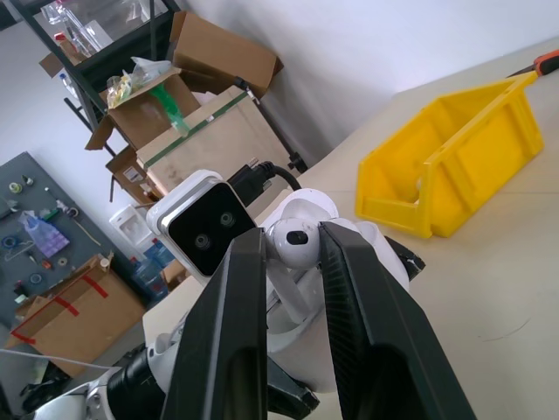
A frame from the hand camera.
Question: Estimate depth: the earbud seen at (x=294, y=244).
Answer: 9.7 centimeters

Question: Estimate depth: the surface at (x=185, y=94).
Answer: 104.0 centimeters

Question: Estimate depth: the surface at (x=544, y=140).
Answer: 37.4 centimeters

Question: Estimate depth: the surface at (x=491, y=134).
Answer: 32.9 centimeters

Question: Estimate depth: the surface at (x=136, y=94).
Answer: 95.8 centimeters

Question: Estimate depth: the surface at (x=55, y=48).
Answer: 120.1 centimeters

